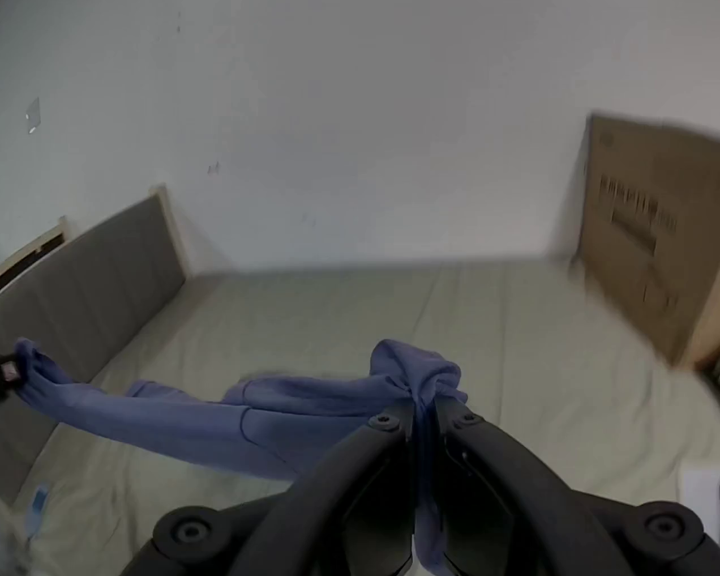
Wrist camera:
the spot at (292, 167) vs the tall cardboard box @ (685, 237) closest	the tall cardboard box @ (685, 237)
the spot at (471, 327) depth value	25.8 inches
camera-to-spot at (465, 48) distance	23.5 inches
the spot at (515, 213) distance from viewpoint	31.0 inches
the tall cardboard box @ (685, 237)–the spot at (292, 167) distance	38.0 inches
the spot at (465, 48) to the spot at (651, 107) dist	20.9 inches
the spot at (187, 375)–the spot at (471, 327) distance	25.4 inches
the spot at (515, 213) to the spot at (676, 187) straight line	17.9 inches
